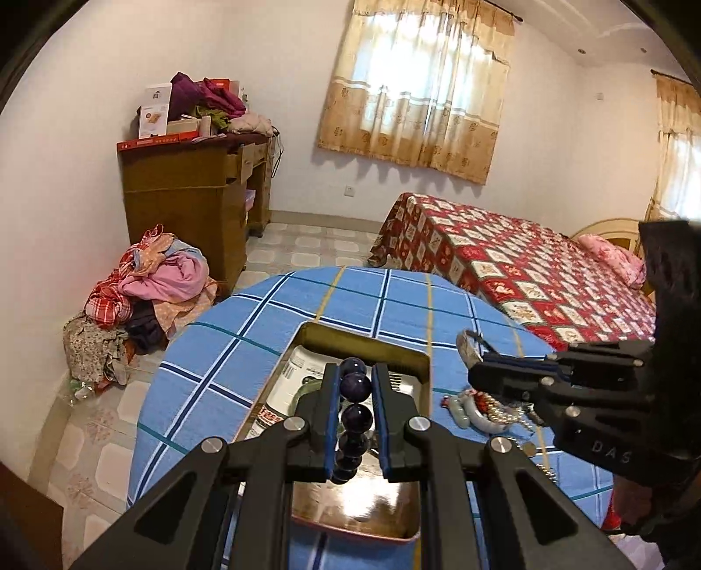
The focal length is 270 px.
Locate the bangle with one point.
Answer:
(465, 349)

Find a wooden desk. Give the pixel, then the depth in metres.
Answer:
(193,193), 0.930 metres

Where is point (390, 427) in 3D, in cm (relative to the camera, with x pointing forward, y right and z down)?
(7.8, 1.1, 3.9)

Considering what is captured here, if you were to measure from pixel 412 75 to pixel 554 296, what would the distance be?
1.977m

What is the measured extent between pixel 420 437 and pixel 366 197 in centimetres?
231.7

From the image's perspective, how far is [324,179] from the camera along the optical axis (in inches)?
80.84

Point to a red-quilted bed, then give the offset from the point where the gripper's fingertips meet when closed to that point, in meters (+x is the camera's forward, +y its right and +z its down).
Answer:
(526, 272), offset (0.545, 0.510, -0.123)

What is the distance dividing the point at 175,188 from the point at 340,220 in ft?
5.068

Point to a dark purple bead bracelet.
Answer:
(354, 386)

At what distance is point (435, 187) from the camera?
2.153 meters

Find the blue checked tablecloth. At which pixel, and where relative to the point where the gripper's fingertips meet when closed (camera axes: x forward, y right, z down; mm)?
(246,351), offset (154, -121, 21)

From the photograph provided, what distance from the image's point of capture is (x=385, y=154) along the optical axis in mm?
1896

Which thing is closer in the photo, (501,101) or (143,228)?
(143,228)

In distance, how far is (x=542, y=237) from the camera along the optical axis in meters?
1.305

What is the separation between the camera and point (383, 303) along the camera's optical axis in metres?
0.411

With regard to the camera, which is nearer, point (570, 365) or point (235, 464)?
point (235, 464)

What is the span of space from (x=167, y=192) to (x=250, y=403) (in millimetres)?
1134

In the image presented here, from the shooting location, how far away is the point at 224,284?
1.206 m

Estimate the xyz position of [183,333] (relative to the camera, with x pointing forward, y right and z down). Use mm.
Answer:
(284, -210, 38)

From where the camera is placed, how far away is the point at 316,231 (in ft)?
7.181

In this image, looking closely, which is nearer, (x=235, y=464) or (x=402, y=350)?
(x=235, y=464)

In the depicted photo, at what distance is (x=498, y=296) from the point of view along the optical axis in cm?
56.7

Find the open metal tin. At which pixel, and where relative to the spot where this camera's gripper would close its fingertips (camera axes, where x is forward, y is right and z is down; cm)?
(408, 364), offset (16.3, 6.1, 3.5)
